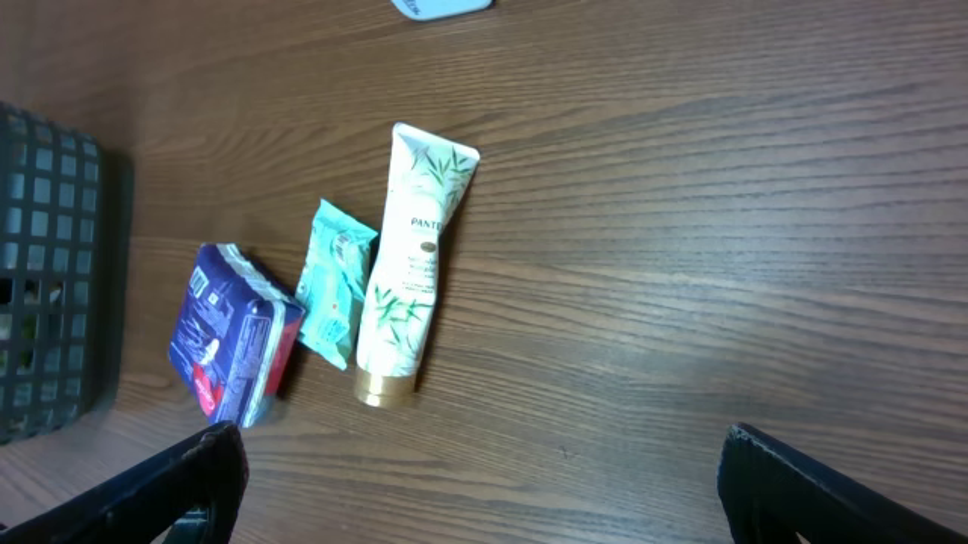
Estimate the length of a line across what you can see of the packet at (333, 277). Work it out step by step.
Actual span: about 12.4 cm
Opposite edges: (317, 351), (348, 214)
Span in pixels = sqrt((348 - 317)^2 + (351 - 214)^2) = 140 px
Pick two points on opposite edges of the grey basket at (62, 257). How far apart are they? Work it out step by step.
Actual span: about 33.6 cm
Opposite edges: (65, 127), (65, 423)
Span in pixels = 423 - 127 = 296 px
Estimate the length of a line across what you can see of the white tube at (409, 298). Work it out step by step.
Actual span: about 20.9 cm
Opposite edges: (391, 405), (437, 137)
Span in pixels = sqrt((437 - 391)^2 + (405 - 137)^2) = 272 px
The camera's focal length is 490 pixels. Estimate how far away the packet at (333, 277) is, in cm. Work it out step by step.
Depth = focal length * actual span / span in pixels = 490 * 12.4 / 140 = 43.4 cm
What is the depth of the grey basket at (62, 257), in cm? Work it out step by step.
Depth = focal length * actual span / span in pixels = 490 * 33.6 / 296 = 55.6 cm
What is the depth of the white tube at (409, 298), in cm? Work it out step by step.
Depth = focal length * actual span / span in pixels = 490 * 20.9 / 272 = 37.7 cm
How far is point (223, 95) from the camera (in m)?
0.556
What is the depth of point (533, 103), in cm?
38.4
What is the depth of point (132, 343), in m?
0.594
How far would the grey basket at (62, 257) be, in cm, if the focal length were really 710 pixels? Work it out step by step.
Depth = focal length * actual span / span in pixels = 710 * 33.6 / 296 = 80.6 cm
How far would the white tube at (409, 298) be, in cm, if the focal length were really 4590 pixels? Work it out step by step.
Depth = focal length * actual span / span in pixels = 4590 * 20.9 / 272 = 352.7 cm
